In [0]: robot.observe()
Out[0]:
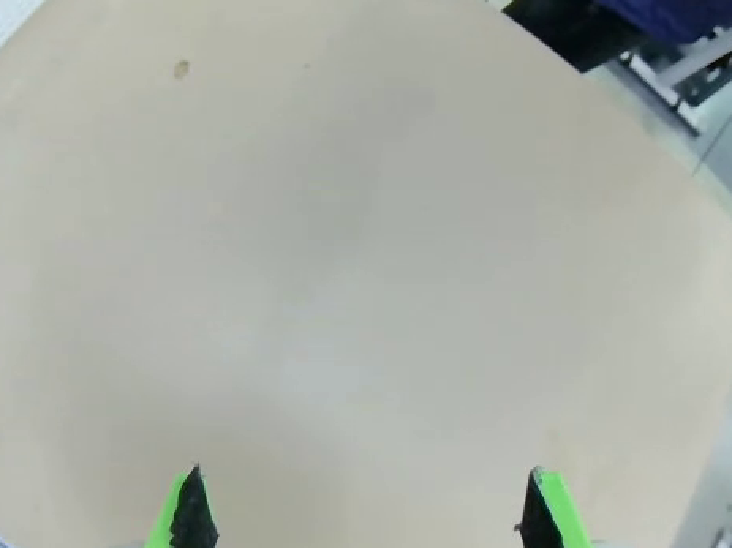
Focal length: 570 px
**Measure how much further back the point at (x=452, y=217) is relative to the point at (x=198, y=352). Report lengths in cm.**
7.3

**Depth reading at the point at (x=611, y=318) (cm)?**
47.0

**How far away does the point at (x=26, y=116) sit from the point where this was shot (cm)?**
36.3

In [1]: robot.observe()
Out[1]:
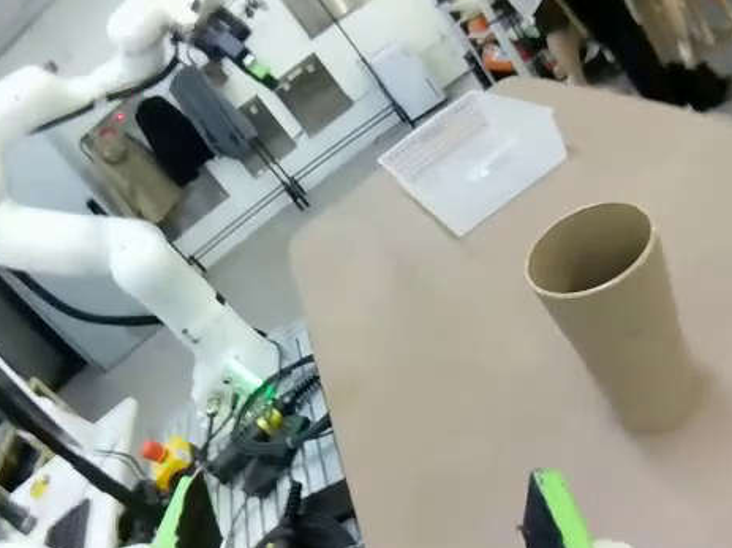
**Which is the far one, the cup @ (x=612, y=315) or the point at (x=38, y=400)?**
point at (x=38, y=400)

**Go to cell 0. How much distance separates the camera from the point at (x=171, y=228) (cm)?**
38.0

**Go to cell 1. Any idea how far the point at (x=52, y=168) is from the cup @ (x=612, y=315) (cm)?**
400.4

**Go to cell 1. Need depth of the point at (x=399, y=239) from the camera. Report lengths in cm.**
85.8

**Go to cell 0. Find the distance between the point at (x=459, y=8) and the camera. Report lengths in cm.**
48.7

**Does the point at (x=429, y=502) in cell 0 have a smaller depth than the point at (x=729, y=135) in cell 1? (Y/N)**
Y.

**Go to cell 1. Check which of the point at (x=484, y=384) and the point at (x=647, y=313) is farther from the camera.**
point at (x=484, y=384)

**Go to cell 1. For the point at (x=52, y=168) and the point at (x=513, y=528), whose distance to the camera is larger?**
point at (x=52, y=168)

